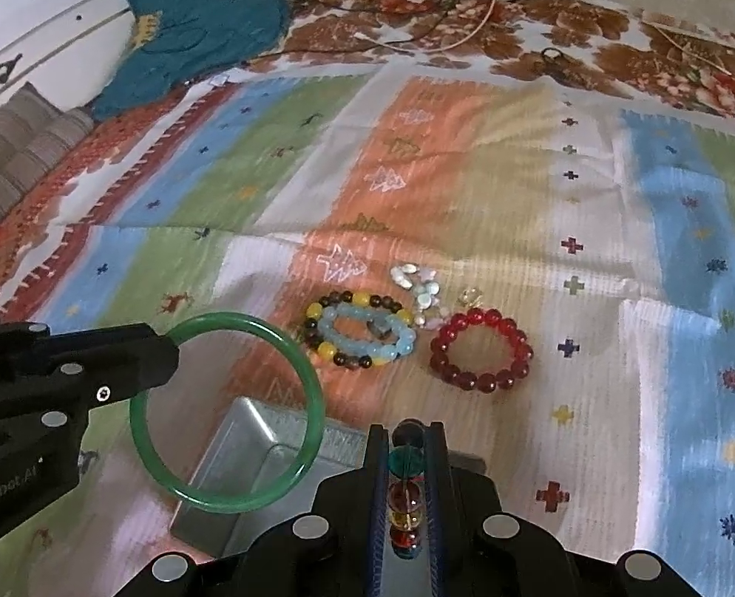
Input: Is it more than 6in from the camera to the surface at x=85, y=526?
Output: yes
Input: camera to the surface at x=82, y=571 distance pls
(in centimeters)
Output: approx. 21.6cm
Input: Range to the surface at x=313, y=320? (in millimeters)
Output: approx. 352mm
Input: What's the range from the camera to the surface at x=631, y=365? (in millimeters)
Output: approx. 281mm
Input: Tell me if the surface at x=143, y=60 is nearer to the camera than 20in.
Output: no
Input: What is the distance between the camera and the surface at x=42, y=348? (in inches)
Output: approx. 4.6in
